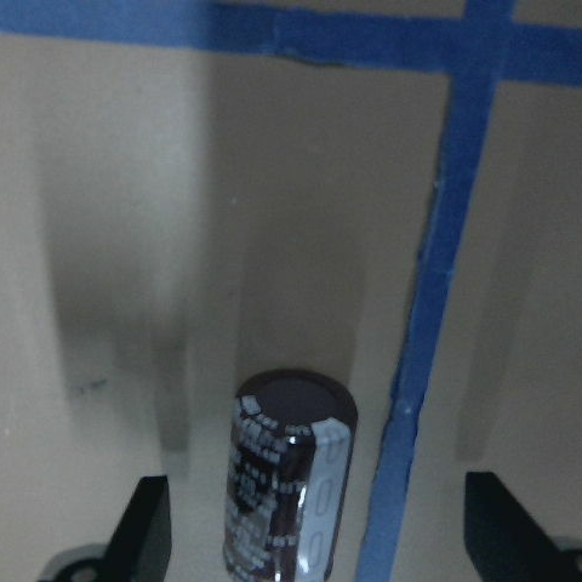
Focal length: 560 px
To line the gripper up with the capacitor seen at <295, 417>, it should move 7 millimeters to the left and 32 millimeters up.
